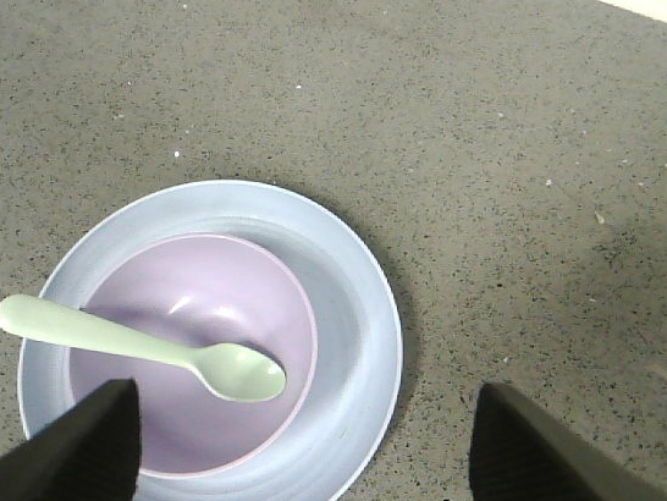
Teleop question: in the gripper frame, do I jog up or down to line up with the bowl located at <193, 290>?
Down
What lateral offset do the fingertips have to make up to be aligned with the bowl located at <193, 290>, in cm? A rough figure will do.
Left: 7 cm
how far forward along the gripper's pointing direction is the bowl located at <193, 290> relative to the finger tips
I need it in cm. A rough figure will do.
Approximately 24 cm
